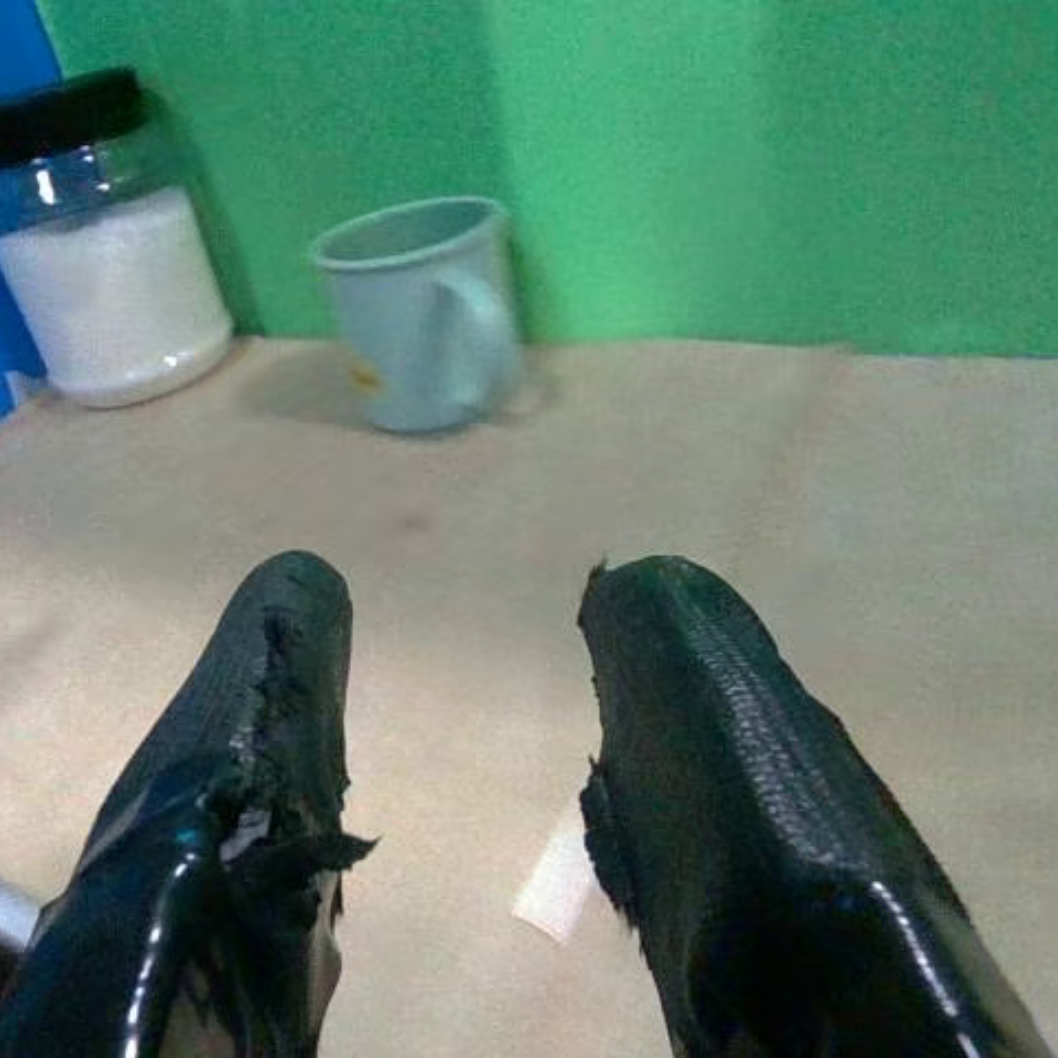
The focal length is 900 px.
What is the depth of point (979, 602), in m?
0.237
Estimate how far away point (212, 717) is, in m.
0.067
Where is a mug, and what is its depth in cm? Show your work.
Pixel: (417, 270)
Opposite edges: (350, 341), (508, 288)
Apparent span = sqrt((508 - 350)^2 + (341 - 288)^2) = 167 px
Physical span: about 7.1 cm
Depth = focal length * physical span / apparent span = 900 * 7.1 / 167 = 38.3 cm
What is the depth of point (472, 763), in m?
0.223
